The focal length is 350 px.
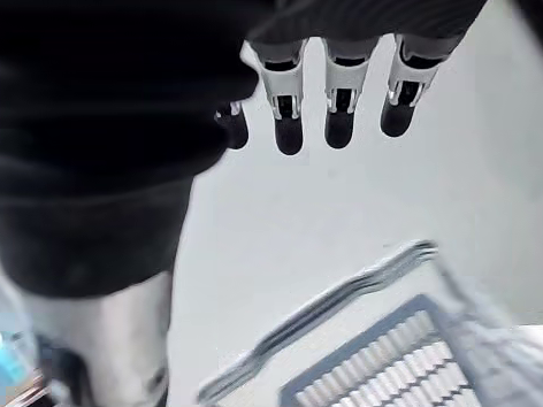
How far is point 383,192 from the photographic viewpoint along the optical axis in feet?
2.051

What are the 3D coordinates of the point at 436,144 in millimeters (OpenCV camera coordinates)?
(298, -107, 614)

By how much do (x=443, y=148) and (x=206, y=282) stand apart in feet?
1.629

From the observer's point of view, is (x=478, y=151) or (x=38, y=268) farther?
(x=478, y=151)

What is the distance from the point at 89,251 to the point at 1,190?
16 mm

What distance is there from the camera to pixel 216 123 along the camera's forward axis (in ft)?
0.202

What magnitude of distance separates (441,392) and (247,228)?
0.385 meters

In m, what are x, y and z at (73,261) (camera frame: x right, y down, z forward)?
(-0.035, 0.010, 0.062)

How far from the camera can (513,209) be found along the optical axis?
1.994 feet

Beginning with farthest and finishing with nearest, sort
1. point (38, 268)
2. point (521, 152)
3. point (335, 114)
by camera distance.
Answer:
point (521, 152), point (335, 114), point (38, 268)

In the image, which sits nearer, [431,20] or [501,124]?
[431,20]

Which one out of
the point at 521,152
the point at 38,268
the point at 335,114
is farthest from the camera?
the point at 521,152

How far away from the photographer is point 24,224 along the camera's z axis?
5.7 cm

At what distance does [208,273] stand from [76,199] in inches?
24.30

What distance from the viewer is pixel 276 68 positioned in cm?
13.5

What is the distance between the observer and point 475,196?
612mm

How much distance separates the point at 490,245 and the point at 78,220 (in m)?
0.703

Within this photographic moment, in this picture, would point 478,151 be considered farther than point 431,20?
Yes

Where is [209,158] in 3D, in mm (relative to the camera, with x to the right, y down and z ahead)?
(-11, -8, 61)

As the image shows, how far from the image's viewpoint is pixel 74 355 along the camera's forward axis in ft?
0.235

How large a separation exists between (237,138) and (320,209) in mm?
460

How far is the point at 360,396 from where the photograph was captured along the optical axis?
0.443 m

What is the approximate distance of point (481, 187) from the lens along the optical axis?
61.1cm
